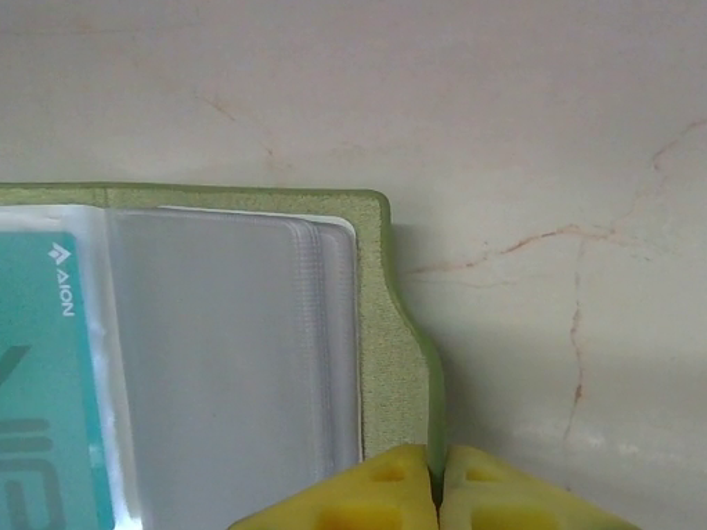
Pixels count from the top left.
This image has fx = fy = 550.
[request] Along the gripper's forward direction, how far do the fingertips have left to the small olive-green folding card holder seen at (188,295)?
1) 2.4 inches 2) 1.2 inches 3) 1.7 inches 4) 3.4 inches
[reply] 3)
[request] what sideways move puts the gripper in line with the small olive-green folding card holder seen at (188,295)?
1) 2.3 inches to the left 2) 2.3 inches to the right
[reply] 1)
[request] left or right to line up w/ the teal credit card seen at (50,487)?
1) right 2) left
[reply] 2)
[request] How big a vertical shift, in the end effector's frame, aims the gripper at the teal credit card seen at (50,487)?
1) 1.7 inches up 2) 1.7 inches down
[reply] 2)
